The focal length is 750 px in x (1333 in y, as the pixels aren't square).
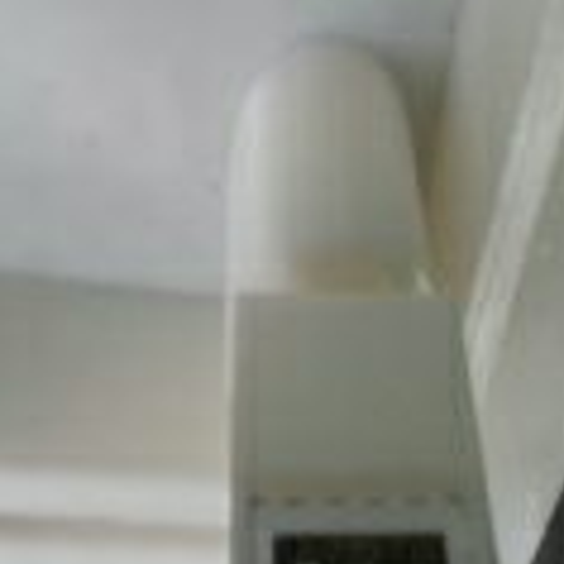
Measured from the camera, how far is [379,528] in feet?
0.287

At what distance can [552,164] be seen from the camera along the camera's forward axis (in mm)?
104

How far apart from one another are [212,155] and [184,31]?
1.5 centimetres

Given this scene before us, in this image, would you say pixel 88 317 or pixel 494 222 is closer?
pixel 494 222

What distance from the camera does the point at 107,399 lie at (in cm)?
13.3

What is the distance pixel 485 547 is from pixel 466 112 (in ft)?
0.157

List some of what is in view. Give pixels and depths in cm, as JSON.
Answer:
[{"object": "leg", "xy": [365, 561], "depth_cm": 8.6}, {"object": "tray", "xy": [2, 370], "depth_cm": 13.2}]

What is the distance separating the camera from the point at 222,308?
0.475ft

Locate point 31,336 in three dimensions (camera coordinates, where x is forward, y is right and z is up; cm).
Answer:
(13.6, -4.5, -0.6)

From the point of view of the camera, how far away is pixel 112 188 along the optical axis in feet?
0.441

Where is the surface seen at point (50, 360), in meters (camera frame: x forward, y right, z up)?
(0.134, -0.041, -0.008)

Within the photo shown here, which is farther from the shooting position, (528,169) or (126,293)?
(126,293)

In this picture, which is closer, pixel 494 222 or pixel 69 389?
pixel 494 222

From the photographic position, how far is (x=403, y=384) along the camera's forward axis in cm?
9.6

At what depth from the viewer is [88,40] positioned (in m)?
0.122

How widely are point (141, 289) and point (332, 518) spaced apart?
0.067 meters

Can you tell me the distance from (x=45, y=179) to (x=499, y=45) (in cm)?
7.6

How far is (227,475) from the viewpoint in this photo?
0.424ft
